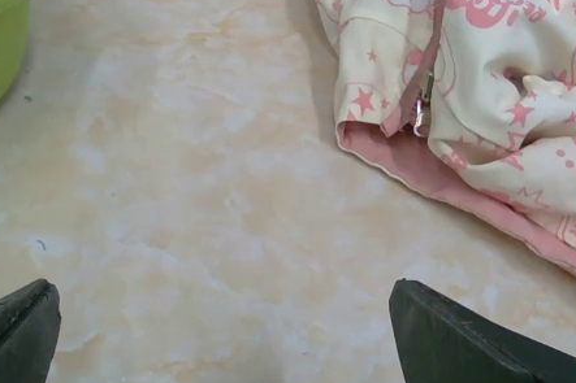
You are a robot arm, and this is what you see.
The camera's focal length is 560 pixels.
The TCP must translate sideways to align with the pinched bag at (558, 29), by 15.7 centimetres right.
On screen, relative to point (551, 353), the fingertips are higher.
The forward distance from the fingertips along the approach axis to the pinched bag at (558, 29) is 16.2 centimetres.
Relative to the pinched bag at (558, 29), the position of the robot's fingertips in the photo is lower.
